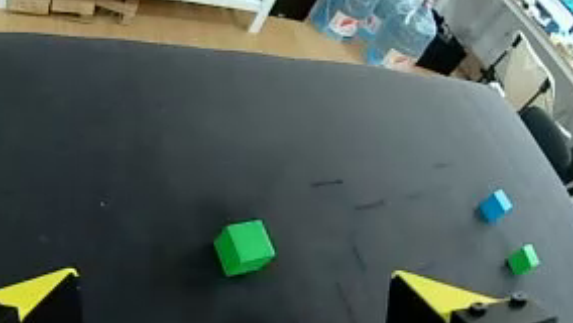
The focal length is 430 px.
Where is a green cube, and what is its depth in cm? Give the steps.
Position in the image: (243, 245)
Edge pixels: (218, 256), (267, 238)
Size in pixels = √((267 - 218)² + (256 - 238)²) = 52 px
True size ≈ 3.8 cm
Depth = focal length × true size / size in pixels = 430 × 3.8 / 52 = 31.4 cm
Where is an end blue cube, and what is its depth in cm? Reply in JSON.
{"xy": [493, 208], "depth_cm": 47.6}
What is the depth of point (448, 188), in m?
0.495
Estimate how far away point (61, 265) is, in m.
0.258
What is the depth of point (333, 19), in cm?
213.3
